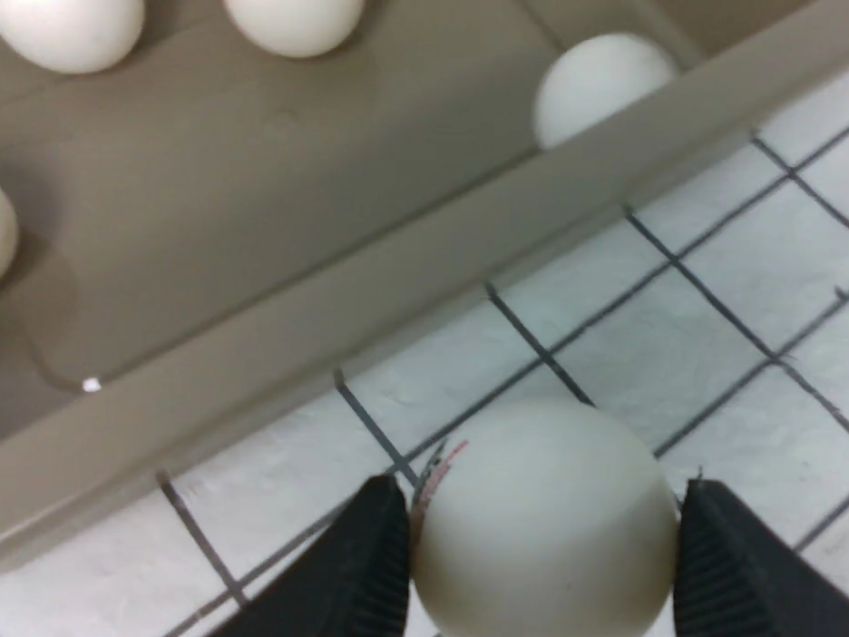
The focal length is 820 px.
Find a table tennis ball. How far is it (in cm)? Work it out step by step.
Position in the image: (618, 66)
Edges: (534, 113), (657, 45)
Size in the image = sqrt((657 - 534)**2 + (113 - 45)**2) = 141 px
True size ~ 3.9 cm
Distance = focal length * true size / size in the image = 820 * 3.9 / 141 = 22.7 cm
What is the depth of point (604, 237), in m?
0.24
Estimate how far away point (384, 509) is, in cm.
10.5
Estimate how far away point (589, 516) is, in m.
0.11
